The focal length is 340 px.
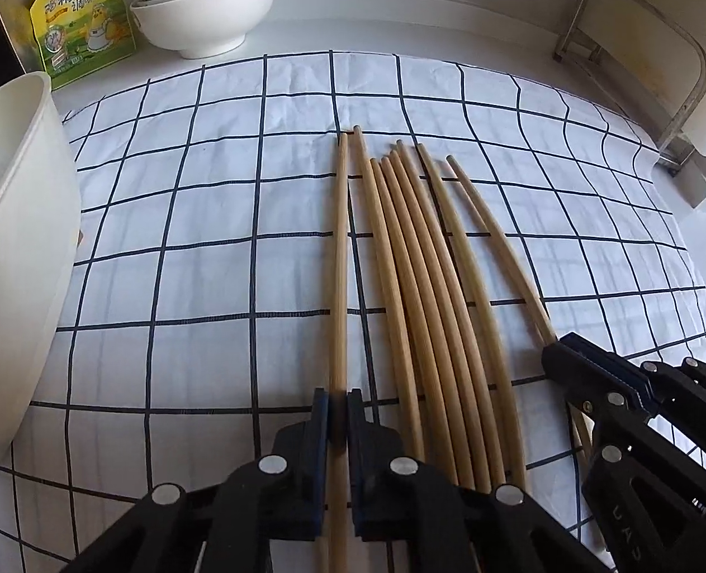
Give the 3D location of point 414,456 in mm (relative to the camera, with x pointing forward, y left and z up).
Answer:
(115, -24, -63)

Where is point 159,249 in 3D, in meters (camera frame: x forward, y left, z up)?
(0.149, 0.094, 0.020)

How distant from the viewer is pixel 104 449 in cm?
10.4

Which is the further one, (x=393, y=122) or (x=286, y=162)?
(x=393, y=122)

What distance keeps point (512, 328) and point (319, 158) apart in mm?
134

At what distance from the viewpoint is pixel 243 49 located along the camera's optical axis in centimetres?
25.7

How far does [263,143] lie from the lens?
0.610ft

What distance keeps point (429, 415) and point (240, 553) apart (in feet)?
0.310

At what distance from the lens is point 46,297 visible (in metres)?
0.105

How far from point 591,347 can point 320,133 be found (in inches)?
7.31

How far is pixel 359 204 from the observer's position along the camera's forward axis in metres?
0.169

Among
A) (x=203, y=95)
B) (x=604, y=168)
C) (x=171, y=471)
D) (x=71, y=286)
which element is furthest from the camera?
(x=604, y=168)

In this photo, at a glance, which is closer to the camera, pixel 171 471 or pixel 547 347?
pixel 171 471

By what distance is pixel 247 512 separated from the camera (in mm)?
57

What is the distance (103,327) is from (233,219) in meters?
0.083

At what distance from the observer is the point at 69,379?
115 mm

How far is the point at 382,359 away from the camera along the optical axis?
5.33 inches
